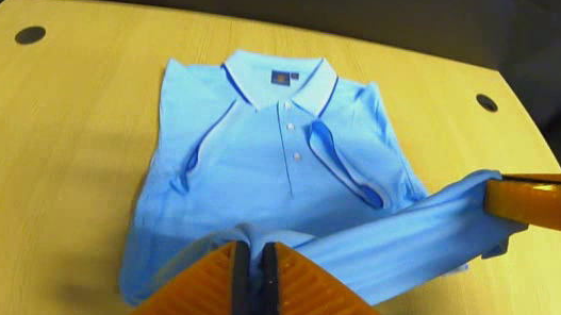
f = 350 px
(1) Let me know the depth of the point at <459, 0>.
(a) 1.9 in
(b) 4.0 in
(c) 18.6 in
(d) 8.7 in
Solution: (c)
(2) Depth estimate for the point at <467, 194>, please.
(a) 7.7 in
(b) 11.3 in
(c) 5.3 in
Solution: (a)
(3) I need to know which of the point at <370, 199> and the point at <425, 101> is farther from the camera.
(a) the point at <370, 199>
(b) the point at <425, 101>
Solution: (b)
